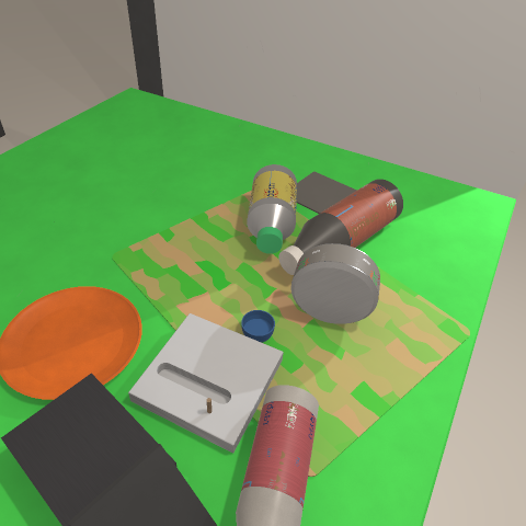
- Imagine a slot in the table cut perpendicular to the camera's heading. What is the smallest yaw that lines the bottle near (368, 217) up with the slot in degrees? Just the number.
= 45
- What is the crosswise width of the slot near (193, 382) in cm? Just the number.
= 1.5
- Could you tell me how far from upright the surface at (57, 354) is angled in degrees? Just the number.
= 90
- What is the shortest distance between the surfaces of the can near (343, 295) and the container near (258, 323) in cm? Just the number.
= 2.9
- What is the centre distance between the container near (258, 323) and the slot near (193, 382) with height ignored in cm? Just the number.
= 9.2
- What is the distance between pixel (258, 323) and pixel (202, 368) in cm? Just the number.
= 8.4
